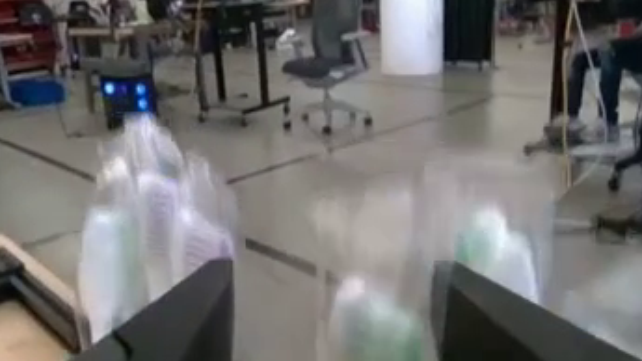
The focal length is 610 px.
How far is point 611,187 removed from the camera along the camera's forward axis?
316.3 centimetres

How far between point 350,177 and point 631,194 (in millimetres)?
1419

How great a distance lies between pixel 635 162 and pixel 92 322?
3.386 m

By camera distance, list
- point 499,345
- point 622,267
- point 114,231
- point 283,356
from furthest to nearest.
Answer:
point 622,267 > point 283,356 > point 114,231 > point 499,345

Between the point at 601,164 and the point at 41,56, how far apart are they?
512.6 centimetres

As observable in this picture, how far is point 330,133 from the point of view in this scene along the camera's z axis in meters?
4.442

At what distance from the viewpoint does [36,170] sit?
398.3 centimetres

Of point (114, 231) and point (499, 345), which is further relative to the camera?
point (114, 231)

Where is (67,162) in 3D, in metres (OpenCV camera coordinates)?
(-1.774, -0.123, 4.107)

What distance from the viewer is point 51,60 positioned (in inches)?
232.73

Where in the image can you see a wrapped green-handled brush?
(378, 347)

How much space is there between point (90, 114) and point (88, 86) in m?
0.313

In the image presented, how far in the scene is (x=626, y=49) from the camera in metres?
3.346

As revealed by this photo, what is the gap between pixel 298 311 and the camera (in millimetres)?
2118

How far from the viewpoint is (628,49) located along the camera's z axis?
3.339 metres

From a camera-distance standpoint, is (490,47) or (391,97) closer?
(391,97)

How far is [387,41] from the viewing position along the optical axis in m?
6.054

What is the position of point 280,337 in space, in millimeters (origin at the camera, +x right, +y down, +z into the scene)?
(-136, 512, 1964)
